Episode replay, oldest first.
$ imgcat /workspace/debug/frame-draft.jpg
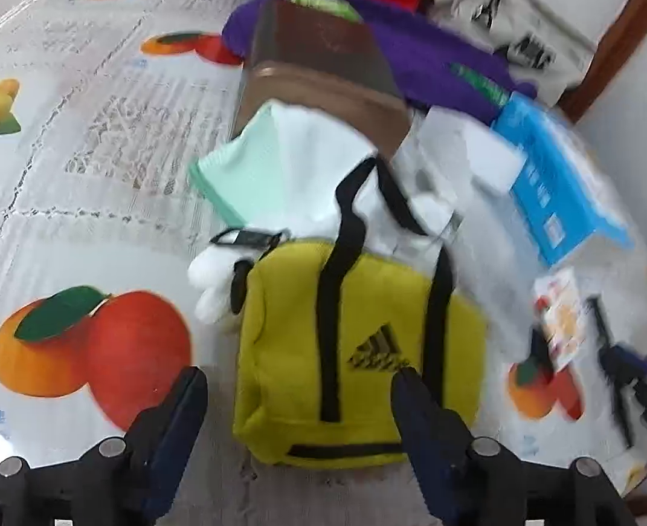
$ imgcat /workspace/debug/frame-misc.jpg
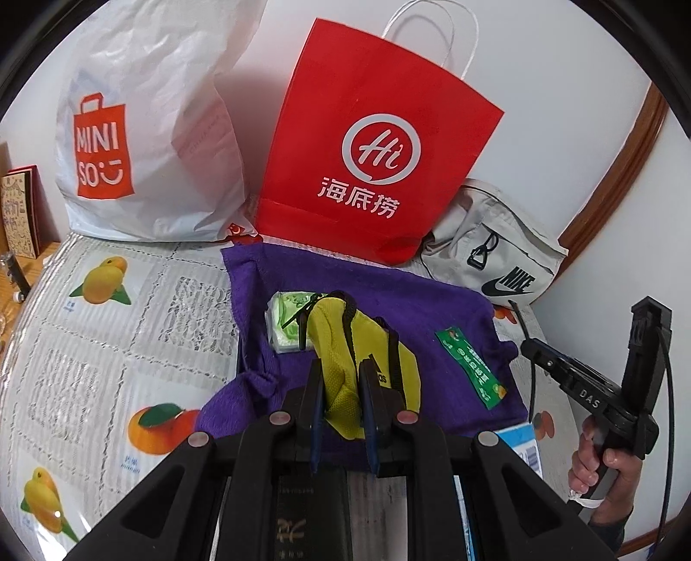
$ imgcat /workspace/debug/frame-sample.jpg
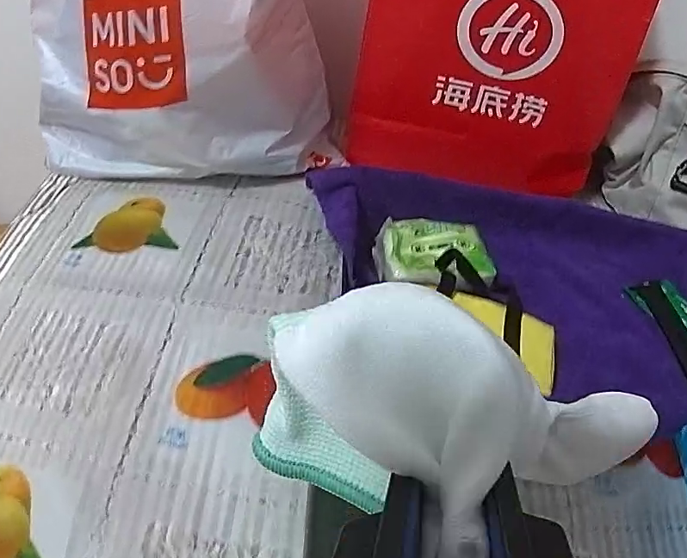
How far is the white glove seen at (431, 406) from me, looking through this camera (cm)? 9.8 cm
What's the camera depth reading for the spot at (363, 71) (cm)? 42.2 cm
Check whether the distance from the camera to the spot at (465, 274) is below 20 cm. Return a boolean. false
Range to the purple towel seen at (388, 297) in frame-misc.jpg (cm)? 33.0 cm
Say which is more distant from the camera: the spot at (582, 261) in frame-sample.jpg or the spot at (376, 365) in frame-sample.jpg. the spot at (582, 261) in frame-sample.jpg
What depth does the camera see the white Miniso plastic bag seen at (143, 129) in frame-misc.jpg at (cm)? 12.7 cm
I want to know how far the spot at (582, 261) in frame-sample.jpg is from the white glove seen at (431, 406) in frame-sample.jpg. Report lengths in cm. 36.8 cm
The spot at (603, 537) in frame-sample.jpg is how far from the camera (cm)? 24.1 cm
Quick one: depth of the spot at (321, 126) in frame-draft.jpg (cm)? 15.0 cm
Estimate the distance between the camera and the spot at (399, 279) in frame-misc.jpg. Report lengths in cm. 32.4 cm
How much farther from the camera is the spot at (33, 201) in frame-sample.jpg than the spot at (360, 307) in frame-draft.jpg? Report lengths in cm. 28.4 cm
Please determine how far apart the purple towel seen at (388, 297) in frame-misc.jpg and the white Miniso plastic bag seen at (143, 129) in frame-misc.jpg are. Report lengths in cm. 31.9 cm
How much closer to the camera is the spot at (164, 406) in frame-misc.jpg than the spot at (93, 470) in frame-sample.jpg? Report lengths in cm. 7.8 cm
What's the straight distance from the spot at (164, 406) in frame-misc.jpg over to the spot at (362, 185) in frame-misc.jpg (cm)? 29.5 cm
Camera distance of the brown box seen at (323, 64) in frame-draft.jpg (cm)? 15.7 cm
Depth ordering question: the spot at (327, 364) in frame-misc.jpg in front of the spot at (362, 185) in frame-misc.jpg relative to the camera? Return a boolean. true
